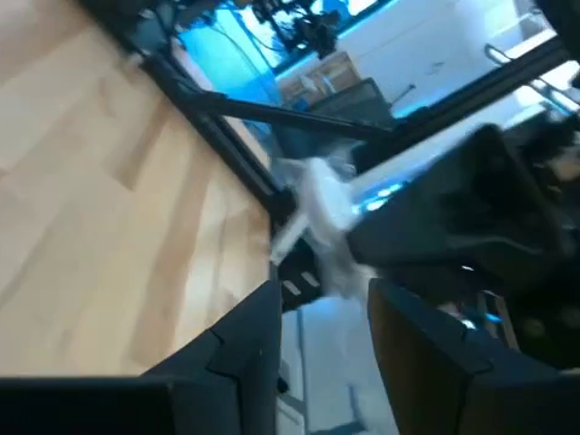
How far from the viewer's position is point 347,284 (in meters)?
0.138

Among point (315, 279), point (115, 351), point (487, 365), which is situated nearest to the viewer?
point (487, 365)

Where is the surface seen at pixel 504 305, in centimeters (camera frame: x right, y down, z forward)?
(10.4, 4.2, 18.6)

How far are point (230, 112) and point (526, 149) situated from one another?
0.469 meters

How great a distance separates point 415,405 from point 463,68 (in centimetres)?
463.6

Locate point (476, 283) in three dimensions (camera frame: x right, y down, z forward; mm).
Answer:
(83, 29, 173)

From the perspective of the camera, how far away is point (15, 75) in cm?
32.1

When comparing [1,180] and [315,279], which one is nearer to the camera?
[1,180]

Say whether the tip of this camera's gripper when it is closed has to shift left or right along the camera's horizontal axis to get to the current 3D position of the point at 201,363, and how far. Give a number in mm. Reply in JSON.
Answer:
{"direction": "left", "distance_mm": 25}

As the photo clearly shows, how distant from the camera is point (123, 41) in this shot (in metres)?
0.486

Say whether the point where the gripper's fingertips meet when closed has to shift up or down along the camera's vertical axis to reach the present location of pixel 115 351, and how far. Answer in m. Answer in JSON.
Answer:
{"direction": "down", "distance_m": 0.077}

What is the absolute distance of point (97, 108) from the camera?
395 millimetres

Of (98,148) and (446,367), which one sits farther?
(98,148)

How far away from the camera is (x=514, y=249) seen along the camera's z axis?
144mm

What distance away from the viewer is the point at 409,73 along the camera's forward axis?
4.054 m

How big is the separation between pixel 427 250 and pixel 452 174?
3.6cm

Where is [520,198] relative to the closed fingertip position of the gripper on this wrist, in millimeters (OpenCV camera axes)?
(75, -27, 36)

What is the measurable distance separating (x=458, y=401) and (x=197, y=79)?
0.688m

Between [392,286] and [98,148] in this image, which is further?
[98,148]

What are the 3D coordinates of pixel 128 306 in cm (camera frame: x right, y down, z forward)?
(-12.9, 7.1, 31.3)

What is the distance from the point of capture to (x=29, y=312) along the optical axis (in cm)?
24.2

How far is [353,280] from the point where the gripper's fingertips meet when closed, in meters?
0.027

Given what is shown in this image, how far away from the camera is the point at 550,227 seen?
0.139 metres

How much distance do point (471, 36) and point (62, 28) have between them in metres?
4.364

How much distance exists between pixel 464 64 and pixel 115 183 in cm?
444.6

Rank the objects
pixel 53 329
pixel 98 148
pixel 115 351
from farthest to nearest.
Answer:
pixel 98 148 > pixel 115 351 > pixel 53 329

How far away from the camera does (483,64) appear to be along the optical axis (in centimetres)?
402.0
